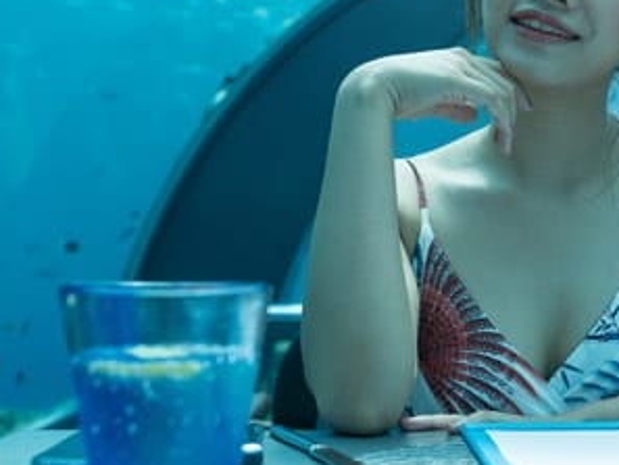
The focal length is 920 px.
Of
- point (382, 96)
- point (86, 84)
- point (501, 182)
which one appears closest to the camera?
point (382, 96)

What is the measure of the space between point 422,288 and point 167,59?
25.5 meters

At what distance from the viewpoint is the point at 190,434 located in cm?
56

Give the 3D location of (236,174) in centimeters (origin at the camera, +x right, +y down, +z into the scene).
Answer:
(-24, -20, 319)

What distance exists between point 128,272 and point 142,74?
23847 mm

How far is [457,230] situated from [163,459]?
912 mm

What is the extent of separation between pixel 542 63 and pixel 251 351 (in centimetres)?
80

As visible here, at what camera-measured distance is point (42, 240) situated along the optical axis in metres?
23.2

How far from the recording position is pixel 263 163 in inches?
125

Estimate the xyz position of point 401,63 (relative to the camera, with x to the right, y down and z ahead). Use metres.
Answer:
(0.13, -0.23, 1.21)

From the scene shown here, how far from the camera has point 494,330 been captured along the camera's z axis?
130cm

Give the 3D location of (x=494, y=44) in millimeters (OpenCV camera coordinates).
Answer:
(267, -269, 1275)

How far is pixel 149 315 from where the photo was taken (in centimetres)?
56

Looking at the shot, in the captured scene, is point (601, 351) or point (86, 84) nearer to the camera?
point (601, 351)

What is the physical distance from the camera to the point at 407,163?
155 centimetres

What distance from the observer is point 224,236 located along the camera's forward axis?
3.23 metres

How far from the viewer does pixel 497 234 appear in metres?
1.39

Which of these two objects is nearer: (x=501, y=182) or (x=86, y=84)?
(x=501, y=182)

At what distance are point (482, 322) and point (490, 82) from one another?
0.35 metres

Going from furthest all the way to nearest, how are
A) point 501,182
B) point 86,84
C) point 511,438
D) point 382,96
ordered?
1. point 86,84
2. point 501,182
3. point 382,96
4. point 511,438

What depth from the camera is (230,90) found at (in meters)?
3.10

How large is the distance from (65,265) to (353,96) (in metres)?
23.0
